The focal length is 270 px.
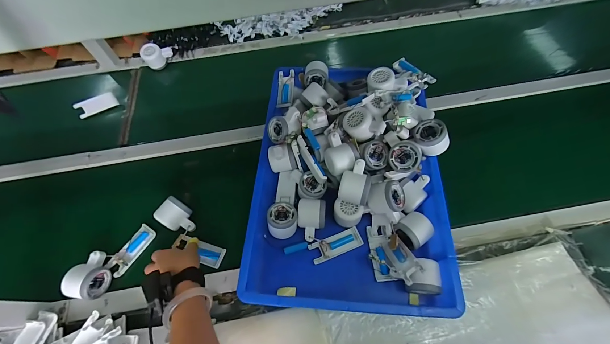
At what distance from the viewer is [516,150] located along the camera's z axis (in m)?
0.600

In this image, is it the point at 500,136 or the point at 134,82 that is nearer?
the point at 500,136

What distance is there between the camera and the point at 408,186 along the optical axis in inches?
20.98

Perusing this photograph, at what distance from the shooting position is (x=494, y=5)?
2.856 feet

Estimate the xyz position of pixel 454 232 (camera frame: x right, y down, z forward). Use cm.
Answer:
(30.5, 12.3, 54.2)

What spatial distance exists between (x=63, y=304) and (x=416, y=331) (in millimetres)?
660

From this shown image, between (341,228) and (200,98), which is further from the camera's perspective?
(200,98)

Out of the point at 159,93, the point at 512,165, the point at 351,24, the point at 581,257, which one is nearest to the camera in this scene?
the point at 581,257

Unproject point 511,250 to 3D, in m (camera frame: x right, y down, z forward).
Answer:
(0.397, 0.151, 0.512)

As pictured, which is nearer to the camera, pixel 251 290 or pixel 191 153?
pixel 251 290

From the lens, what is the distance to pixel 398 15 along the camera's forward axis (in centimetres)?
87.6

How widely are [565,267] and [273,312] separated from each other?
1.799 ft

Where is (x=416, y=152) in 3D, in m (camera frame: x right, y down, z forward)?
(0.205, -0.035, 0.491)

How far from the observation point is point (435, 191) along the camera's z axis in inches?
20.22

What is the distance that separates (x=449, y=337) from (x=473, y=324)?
0.046 meters

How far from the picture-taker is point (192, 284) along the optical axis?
1.404 feet

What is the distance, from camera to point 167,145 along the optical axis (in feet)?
2.178

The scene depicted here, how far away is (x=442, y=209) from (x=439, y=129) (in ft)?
0.491

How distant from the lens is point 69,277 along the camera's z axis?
0.484m

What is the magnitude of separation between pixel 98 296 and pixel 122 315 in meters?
0.065

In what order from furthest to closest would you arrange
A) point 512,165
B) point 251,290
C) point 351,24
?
point 351,24, point 512,165, point 251,290

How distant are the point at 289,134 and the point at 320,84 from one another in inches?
6.92

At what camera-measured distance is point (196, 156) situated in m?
0.643
